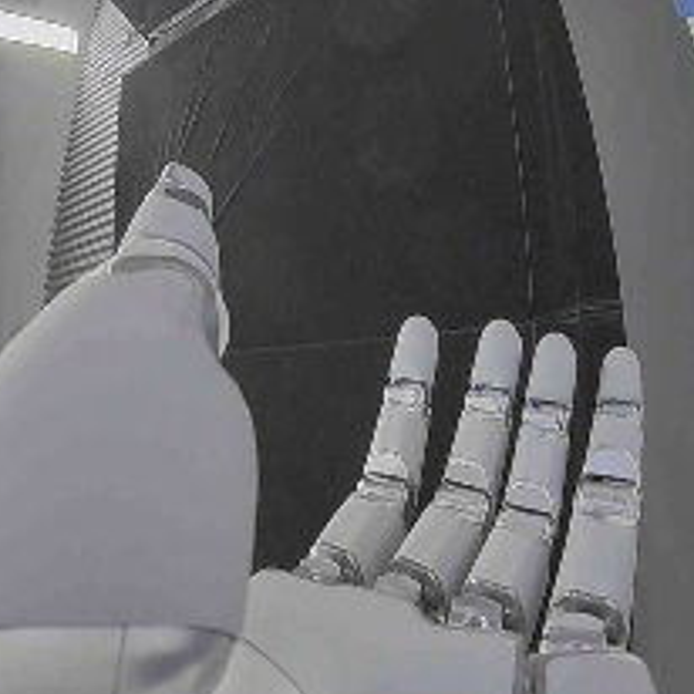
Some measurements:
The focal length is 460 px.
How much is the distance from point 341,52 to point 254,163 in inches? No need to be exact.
12 inches

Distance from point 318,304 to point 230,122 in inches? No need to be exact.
19 inches

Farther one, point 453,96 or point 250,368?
point 250,368

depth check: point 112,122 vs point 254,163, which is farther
point 112,122

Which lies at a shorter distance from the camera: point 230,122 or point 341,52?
point 341,52

